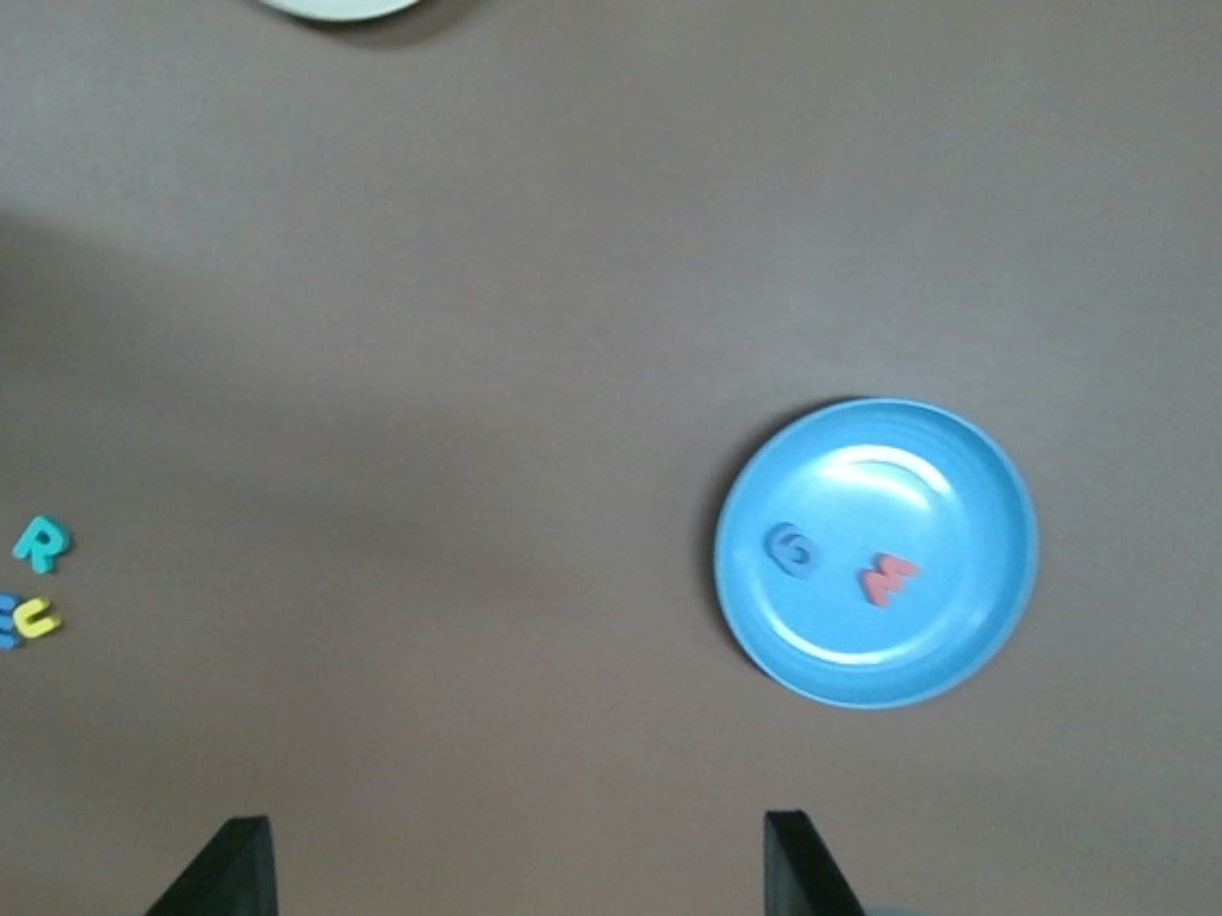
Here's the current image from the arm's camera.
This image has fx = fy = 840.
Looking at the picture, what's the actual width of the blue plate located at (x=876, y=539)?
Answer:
198 mm.
